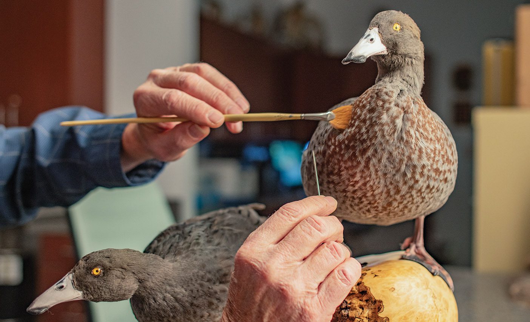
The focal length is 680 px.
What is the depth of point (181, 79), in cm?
62.4
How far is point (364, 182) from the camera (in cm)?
47.6
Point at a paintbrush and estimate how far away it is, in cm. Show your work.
Position in the image: (332, 118)
Endpoints: (62, 122), (351, 115)
Size in the image = sqrt((351 - 62)^2 + (122 - 115)^2) = 289 px
Actual size: about 20.5 cm
Distance from the camera = focal length * actual size / size in the image = 680 * 20.5 / 289 = 48.2 cm
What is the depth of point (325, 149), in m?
0.492
